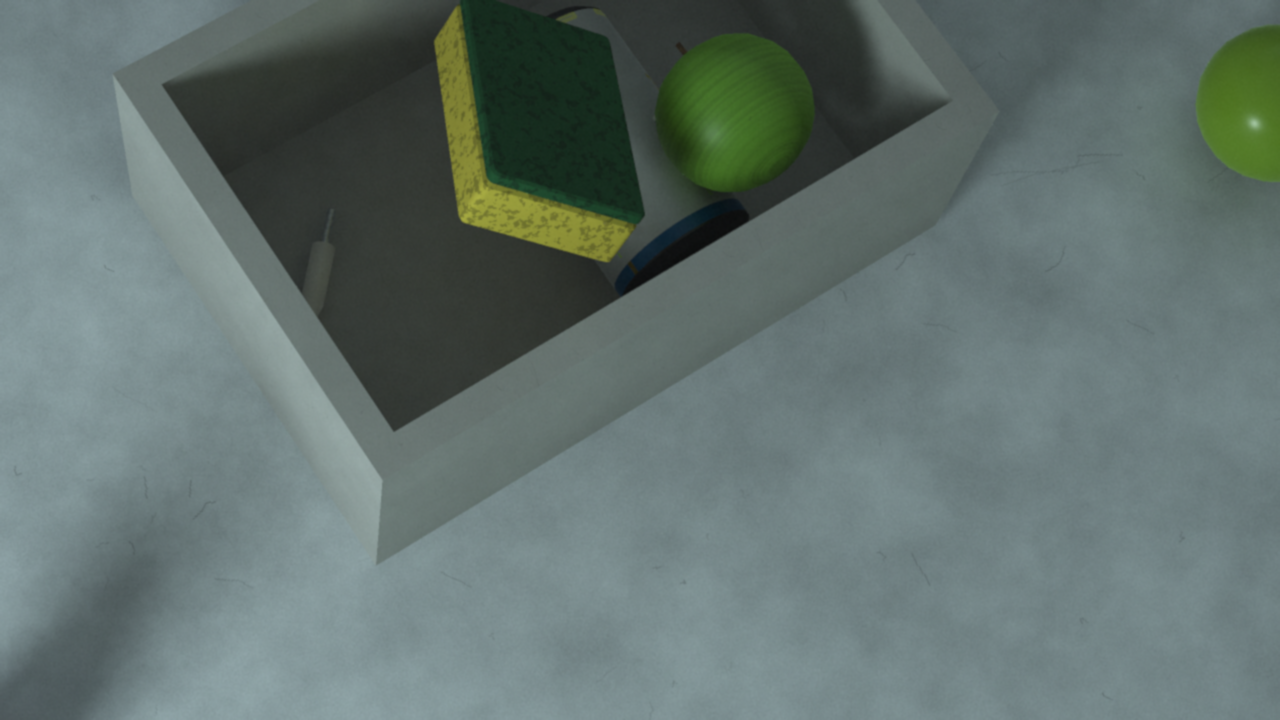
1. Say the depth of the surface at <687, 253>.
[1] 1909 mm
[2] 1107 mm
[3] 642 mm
2
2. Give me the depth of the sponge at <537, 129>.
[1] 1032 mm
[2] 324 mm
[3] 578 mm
1
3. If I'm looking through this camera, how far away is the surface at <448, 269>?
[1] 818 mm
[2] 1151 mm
2
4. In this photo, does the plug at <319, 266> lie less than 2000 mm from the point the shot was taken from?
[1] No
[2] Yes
2
